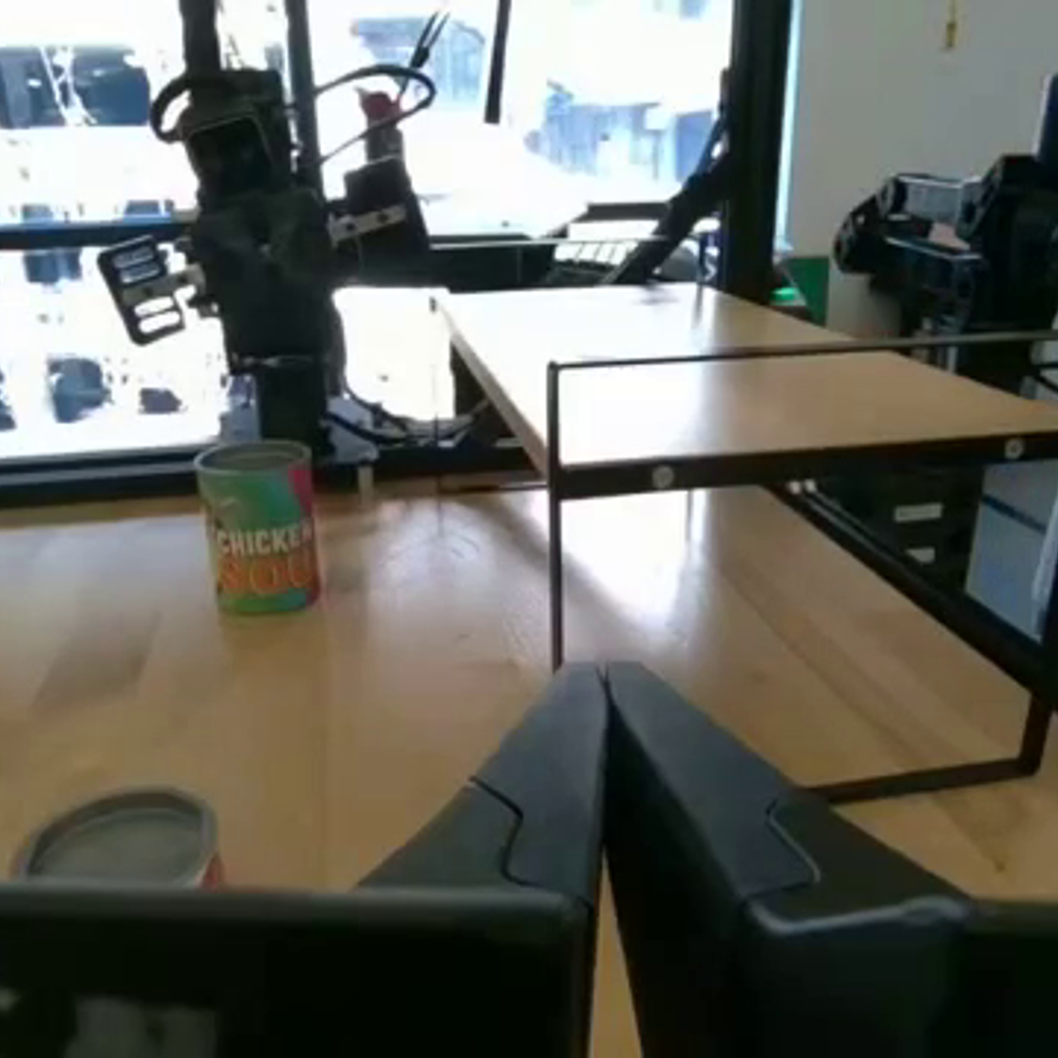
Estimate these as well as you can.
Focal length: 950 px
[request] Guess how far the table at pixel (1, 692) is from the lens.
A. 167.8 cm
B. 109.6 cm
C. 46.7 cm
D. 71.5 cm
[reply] C.
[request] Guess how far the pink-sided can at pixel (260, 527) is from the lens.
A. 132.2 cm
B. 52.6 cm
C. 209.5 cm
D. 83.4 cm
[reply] B.
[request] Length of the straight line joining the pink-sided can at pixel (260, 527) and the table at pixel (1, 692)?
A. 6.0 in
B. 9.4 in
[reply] A.
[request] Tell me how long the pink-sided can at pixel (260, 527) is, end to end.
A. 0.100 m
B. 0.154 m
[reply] A.
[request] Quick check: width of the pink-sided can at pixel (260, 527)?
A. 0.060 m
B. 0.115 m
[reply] A.
